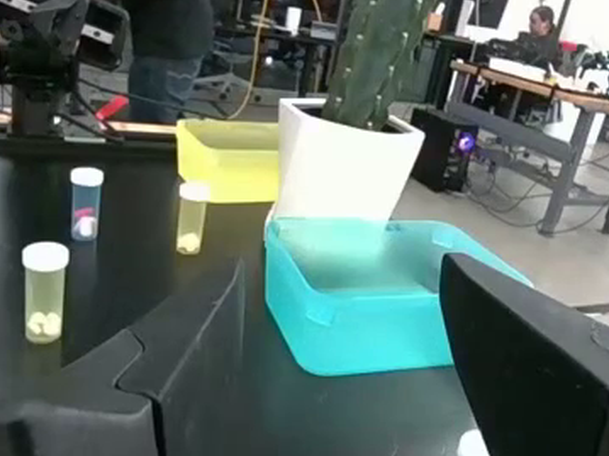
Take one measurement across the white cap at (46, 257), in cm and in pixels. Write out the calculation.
Actual span ≈ 2.6 cm
Edges: (22, 257), (68, 257)
Apparent span = 68 - 22 = 46 px
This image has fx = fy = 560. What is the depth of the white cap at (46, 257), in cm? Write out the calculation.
Depth = focal length · actual span / apparent span = 560 · 2.6 / 46 = 31.7 cm
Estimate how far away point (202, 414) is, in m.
0.074
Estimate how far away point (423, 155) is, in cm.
362.1
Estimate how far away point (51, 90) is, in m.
0.667
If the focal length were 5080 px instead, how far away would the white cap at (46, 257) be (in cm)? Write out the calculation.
Depth = focal length · actual span / apparent span = 5080 · 2.6 / 46 = 287.1 cm
